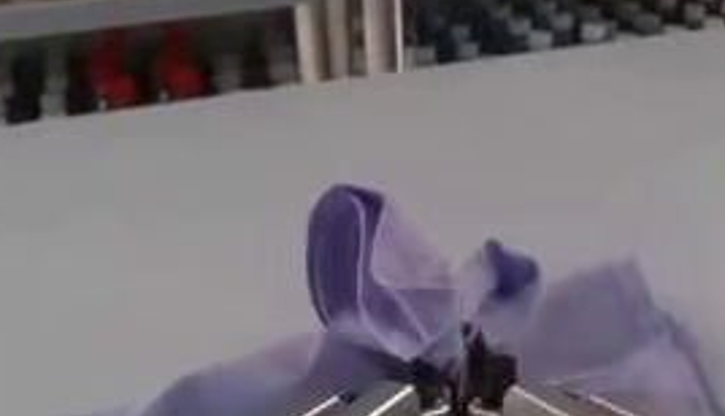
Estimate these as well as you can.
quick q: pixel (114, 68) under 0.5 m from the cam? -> No.
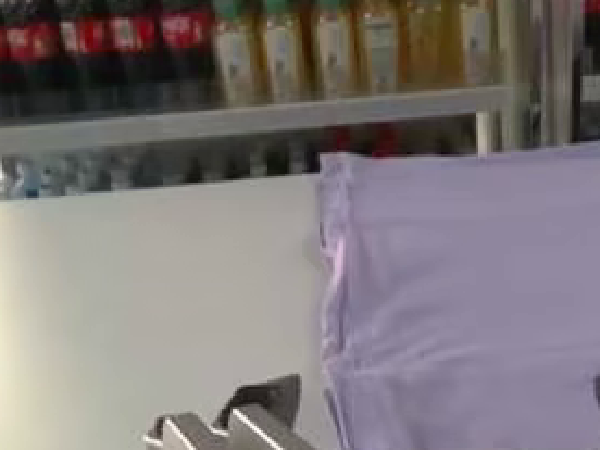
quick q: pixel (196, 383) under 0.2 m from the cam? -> No.
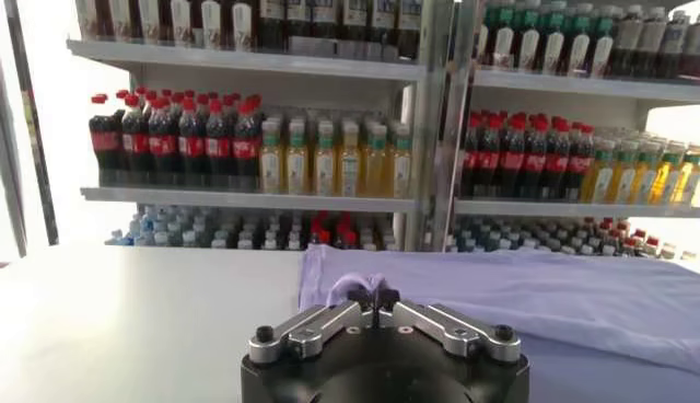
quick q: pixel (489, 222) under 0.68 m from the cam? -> No.
